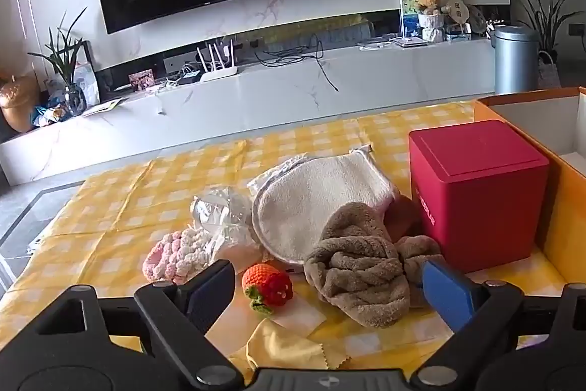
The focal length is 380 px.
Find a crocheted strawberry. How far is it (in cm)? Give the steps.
Position in the image: (269, 288)
Opposite edges: (255, 263), (279, 307)
Apparent size = sqrt((279 - 255)^2 + (307 - 263)^2) = 50 px
Physical size: about 5.0 cm
Distance = focal length * physical size / apparent size = 380 * 5.0 / 50 = 38.0 cm
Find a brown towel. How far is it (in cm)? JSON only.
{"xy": [360, 268], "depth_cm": 33.3}
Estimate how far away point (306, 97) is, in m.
1.91
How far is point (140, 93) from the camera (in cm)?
191.7
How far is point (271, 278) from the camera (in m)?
0.35
